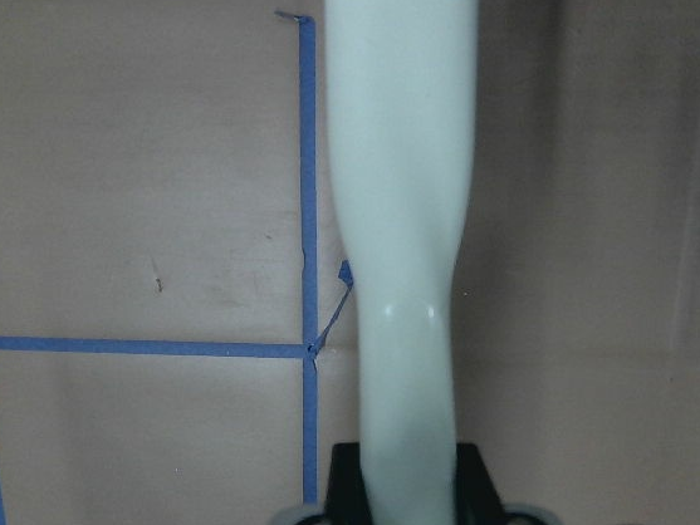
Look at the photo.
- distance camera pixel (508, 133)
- Approx. 14.0 inches
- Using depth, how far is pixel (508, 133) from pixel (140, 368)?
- Approx. 11.5 inches
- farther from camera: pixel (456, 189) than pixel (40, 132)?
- No
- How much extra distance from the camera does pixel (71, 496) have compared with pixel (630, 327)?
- Approx. 2.5 inches
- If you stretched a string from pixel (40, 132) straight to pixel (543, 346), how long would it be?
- Approx. 14.0 inches
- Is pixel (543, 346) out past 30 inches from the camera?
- No
